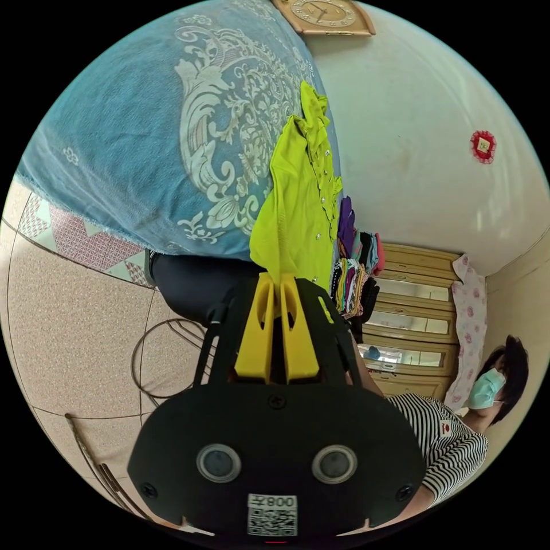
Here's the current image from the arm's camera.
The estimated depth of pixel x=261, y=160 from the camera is twenty-eight centimetres.
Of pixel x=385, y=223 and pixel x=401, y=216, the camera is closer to pixel x=401, y=216.
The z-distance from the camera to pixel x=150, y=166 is twelve centimetres.
